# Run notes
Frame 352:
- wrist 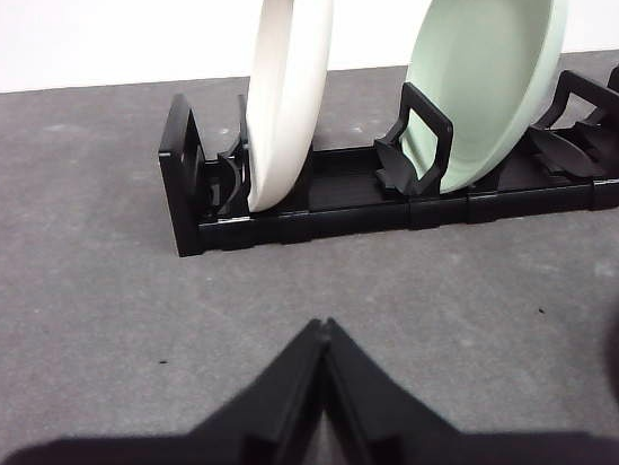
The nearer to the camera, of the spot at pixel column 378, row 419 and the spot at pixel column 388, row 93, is the spot at pixel column 378, row 419.
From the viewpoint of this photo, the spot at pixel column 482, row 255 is 349 millimetres away.
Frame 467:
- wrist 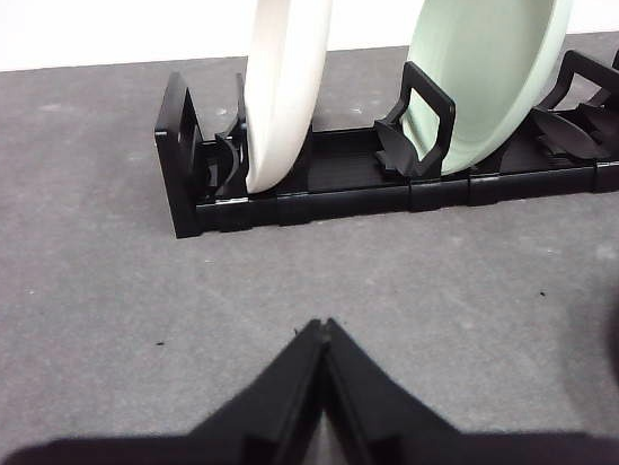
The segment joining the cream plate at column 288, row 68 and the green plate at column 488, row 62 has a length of 179 millimetres.
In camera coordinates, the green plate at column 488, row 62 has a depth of 372 millimetres.
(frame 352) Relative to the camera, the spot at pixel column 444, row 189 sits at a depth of 366 millimetres.
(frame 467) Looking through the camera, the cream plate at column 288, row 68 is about 269 millimetres away.
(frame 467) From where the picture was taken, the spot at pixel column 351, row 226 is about 362 millimetres away.
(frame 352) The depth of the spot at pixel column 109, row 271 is 352 millimetres.
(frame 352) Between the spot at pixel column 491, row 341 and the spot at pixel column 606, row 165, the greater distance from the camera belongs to the spot at pixel column 606, row 165.
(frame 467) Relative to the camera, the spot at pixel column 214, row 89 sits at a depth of 609 millimetres.
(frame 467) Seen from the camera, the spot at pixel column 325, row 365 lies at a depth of 108 millimetres.
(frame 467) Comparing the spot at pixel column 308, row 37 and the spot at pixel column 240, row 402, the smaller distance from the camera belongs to the spot at pixel column 240, row 402.
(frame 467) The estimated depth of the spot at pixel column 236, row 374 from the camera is 259 millimetres.
